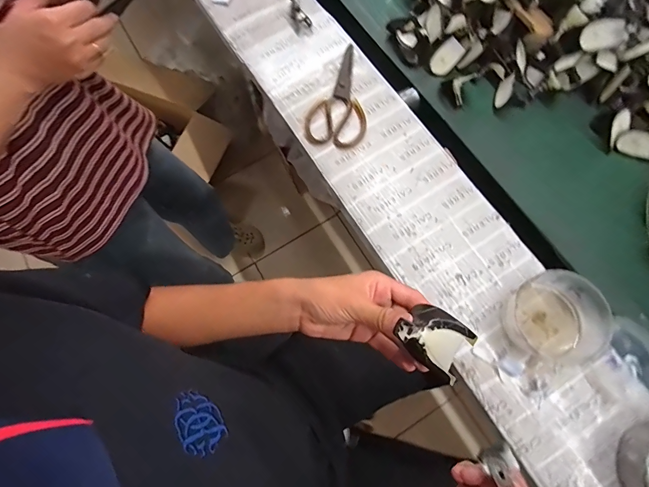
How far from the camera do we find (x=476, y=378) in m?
0.490

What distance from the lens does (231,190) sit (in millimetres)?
1632

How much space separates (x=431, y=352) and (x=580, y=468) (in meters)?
0.336

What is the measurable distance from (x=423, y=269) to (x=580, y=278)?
20.4 cm

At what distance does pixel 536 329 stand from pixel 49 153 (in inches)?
27.78

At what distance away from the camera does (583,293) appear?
0.472 m

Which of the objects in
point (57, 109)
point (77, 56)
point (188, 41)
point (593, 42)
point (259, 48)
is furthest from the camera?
point (188, 41)

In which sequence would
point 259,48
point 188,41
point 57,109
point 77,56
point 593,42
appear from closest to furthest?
point 77,56, point 57,109, point 593,42, point 259,48, point 188,41

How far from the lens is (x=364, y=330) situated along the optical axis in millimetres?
368

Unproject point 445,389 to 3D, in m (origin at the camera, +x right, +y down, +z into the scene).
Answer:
(0.310, 0.373, 0.910)

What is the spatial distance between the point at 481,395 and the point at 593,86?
22.22 inches

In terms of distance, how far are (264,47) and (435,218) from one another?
1.554 ft

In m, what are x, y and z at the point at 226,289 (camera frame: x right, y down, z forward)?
(-0.107, 0.049, 0.391)

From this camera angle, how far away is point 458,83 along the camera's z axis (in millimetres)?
611

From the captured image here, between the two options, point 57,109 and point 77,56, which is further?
point 57,109

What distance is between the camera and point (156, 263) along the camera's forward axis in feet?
2.448

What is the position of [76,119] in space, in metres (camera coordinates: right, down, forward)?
(-0.341, -0.170, 0.499)

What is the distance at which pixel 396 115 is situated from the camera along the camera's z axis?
0.626 metres

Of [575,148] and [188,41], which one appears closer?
[575,148]

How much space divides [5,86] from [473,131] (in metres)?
0.666

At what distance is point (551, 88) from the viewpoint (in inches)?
24.01

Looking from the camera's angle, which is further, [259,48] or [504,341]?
[259,48]

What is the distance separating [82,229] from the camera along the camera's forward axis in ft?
1.880
